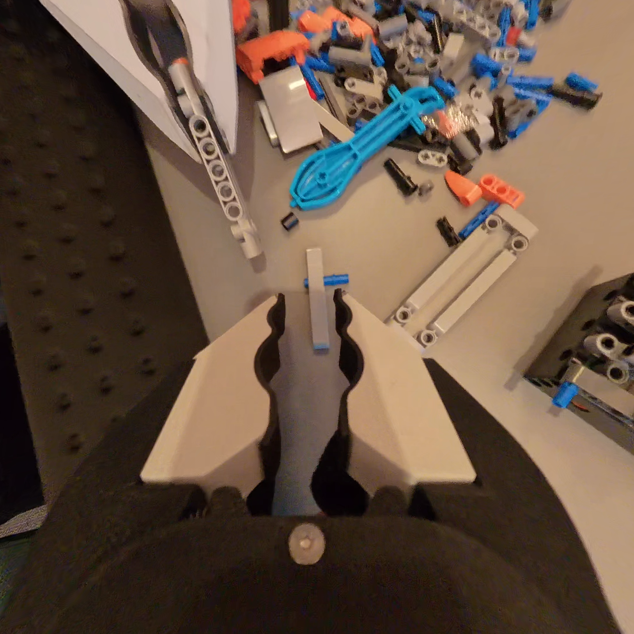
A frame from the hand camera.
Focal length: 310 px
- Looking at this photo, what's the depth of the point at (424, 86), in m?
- ~0.179m
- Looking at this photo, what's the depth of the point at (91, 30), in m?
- ~0.106m
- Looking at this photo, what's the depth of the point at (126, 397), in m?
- ~0.151m
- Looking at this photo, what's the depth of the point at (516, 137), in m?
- ~0.176m
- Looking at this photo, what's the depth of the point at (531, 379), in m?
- ~0.148m
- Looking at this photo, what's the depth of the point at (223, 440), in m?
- ~0.068m
